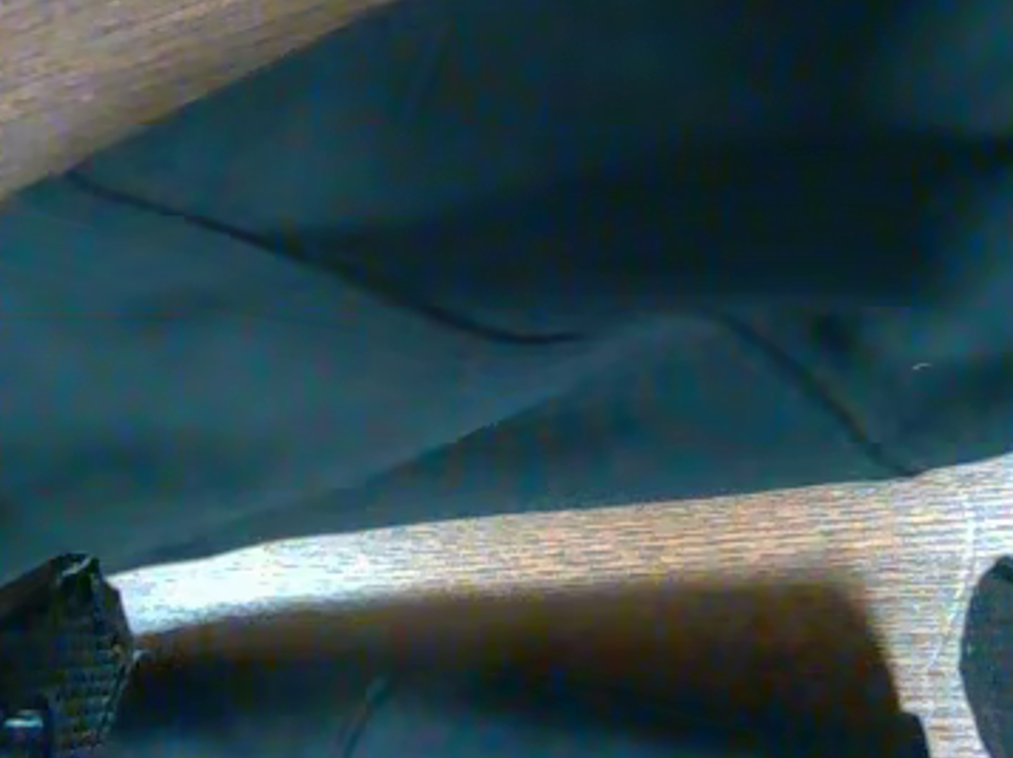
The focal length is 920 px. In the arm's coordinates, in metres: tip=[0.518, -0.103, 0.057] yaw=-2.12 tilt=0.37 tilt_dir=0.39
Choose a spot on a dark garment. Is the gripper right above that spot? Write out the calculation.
Dark garment: at (903, 168)
Spot straight below the gripper: (652, 402)
Gap right in the image ~ 0.035 m
Gap up in the image ~ 0.040 m
Image right, in the arm's axes = (cos(yaw), sin(yaw)) = (cos(-2.12), sin(-2.12)) = (-0.522, -0.853)
Image up, in the arm's axes = (-sin(yaw), cos(yaw)) = (0.853, -0.522)
Move = gap right * image right + gap up * image up = 0.035 * (-0.522, -0.853) + 0.040 * (0.853, -0.522) = (0.016, -0.051) m
Target = tip + move = (0.518, -0.103) + (0.016, -0.051) = (0.534, -0.154) m
Length of the move = sqrt(0.016**2 + (-0.051)**2) = 0.053 m
Lined up (within 0.02 m)? 0.053 >= 0.02, so no
